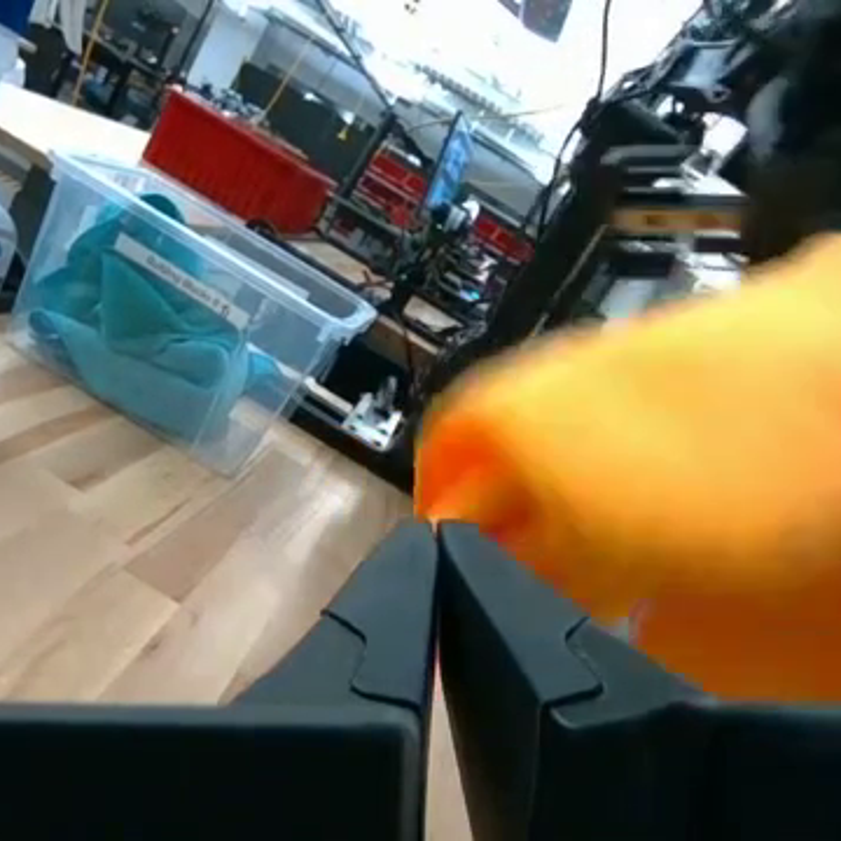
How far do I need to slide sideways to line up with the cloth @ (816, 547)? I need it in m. right 0.074
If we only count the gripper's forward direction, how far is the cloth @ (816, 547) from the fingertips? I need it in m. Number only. 0.029
